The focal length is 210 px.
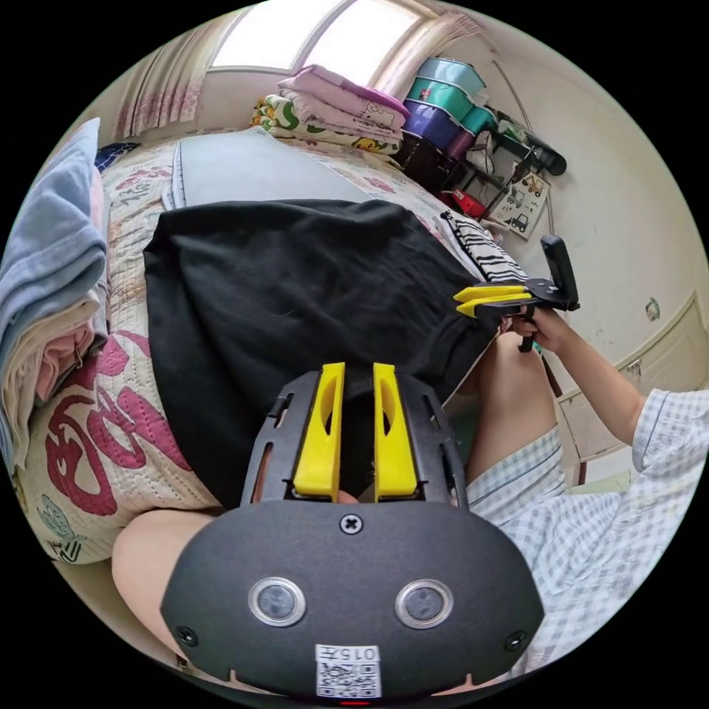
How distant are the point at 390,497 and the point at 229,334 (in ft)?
0.54

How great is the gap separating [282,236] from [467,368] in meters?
0.31

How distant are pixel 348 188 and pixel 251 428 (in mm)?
625

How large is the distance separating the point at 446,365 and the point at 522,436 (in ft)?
0.82

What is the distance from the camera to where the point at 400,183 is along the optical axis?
32.42 inches

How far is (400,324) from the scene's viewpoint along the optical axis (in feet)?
0.83

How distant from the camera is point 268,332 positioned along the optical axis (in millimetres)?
172

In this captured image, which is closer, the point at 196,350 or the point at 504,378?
the point at 196,350

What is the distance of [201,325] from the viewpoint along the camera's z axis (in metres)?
0.15

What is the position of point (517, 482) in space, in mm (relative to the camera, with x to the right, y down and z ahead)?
(284, 215, 261)

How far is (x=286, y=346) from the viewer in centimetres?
17.6

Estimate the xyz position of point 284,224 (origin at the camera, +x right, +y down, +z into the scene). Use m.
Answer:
(-0.095, -0.180, 0.229)

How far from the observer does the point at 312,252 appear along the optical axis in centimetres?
23.5

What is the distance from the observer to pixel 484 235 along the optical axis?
57.9 cm

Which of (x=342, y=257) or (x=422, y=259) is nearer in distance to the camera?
(x=342, y=257)

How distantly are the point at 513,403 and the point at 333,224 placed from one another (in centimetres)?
46.1

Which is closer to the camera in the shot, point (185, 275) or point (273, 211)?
point (185, 275)

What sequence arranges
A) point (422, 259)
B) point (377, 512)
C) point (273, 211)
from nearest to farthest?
point (377, 512) < point (273, 211) < point (422, 259)

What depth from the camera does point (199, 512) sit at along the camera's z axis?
130 millimetres

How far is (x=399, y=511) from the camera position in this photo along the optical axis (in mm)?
48

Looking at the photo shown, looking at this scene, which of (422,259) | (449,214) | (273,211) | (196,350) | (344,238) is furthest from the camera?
(449,214)

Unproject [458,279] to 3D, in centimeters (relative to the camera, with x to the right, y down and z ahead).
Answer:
(22.0, -17.6, 39.9)

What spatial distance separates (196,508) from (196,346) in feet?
0.49
